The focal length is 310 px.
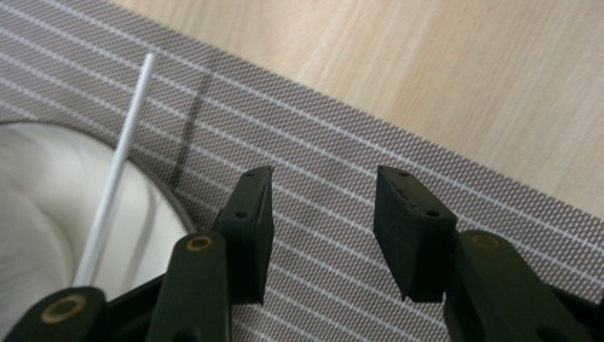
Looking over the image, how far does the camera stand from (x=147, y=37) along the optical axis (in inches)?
6.30

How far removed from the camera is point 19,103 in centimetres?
17.7

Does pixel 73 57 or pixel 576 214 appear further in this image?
pixel 73 57

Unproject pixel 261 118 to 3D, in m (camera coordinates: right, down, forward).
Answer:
(-0.020, -0.026, 0.154)

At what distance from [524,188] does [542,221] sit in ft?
0.06

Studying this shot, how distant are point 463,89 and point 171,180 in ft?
0.49

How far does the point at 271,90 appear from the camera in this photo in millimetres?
152

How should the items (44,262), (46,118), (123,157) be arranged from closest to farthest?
(44,262) < (123,157) < (46,118)

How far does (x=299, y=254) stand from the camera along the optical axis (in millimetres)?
158

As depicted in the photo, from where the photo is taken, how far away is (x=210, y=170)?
0.16m

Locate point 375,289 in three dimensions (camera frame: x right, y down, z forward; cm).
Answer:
(3.6, 5.9, 15.3)

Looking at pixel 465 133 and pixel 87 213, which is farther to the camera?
pixel 87 213

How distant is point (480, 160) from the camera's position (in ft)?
0.46

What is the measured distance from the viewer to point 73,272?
0.517ft

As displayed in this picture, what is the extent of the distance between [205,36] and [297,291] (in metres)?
0.14

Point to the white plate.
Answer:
(43, 214)

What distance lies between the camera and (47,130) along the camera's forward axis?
0.14 metres

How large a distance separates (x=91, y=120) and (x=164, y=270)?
9.2 cm
